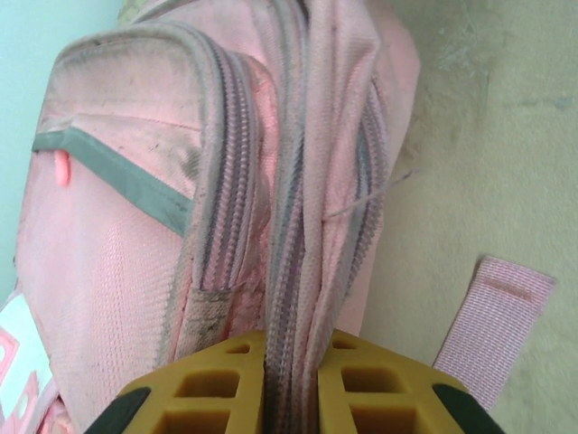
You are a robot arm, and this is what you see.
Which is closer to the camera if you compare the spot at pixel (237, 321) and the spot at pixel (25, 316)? spot at pixel (237, 321)
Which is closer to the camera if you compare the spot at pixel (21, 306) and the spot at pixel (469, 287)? spot at pixel (469, 287)
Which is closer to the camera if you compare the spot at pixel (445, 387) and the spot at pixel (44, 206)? spot at pixel (445, 387)
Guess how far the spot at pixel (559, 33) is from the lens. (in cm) 16
